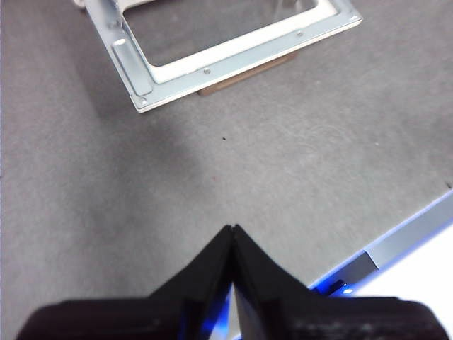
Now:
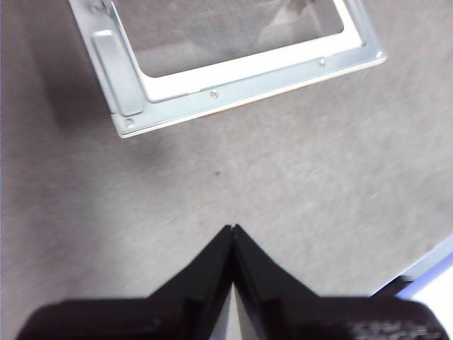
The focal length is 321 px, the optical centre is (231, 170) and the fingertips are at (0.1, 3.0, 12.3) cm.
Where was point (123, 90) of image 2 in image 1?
[137, 78]
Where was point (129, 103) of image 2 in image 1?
[142, 86]
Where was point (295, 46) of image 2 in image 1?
[274, 24]
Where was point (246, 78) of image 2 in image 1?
[233, 56]
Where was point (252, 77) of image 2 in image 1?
[237, 54]
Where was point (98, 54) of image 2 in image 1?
[117, 56]
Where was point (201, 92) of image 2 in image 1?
[196, 71]
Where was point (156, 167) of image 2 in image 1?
[173, 138]
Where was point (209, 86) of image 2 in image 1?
[203, 65]
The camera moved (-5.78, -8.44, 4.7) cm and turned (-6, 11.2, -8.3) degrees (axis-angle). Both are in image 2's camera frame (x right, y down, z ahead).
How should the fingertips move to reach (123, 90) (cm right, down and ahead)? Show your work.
Match in image 1: (137, 78)
Lens distortion: small
Without the rotation = (137, 78) rotated by (6, -11.2, 8.3) degrees = (78, 12)
Disparity in y = 12 - 90 = -78 px
Pixels from centre = 12 - 170 = -158 px
Depth = (focal length * move down - pixels from centre * move ahead) / disparity = (321 * (-8.44) - (-158) * 4.7) / (-78) = (-2709.24 - (-742.6)) / (-78) = -1966.64 / (-78) = 25.2 cm
Right of the camera = (x - centre x) * depth / focal length = (123 - 231) * 25.2 / 321 = -8.5 cm
Down from the camera = (y - centre y) * depth / focal length = (90 - 170) * 25.2 / 321 = -6.3 cm
Offset = (right, down, depth) - fingertips = (-8.5, -6.3, 25.2) - (0.1, 3.0, 12.3) = (-8.6, -9.3, 12.9) cm
Is that point where the fingertips would close? no
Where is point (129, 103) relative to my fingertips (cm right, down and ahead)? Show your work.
Match in image 1: (142, 86)
Lens distortion: small
Without the rotation = (142, 86) rotated by (6, -11.2, 8.3) degrees = (83, 22)
Disparity in y = 22 - 103 = -81 px
Pixels from centre = 22 - 170 = -148 px
Depth = (focal length * move down - pixels from centre * move ahead) / disparity = (321 * (-8.44) - (-148) * 4.7) / (-81) = (-2709.24 - (-695.6)) / (-81) = -2013.64 / (-81) = 24.9 cm
Right of the camera = (x - centre x) * depth / focal length = (129 - 231) * 24.9 / 321 = -7.9 cm
Down from the camera = (y - centre y) * depth / focal length = (103 - 170) * 24.9 / 321 = -5.2 cm
Offset = (right, down, depth) - fingertips = (-7.9, -5.2, 24.9) - (0.1, 3.0, 12.3) = (-8.0, -8.2, 12.6) cm
Is that point where the fingertips would close? no
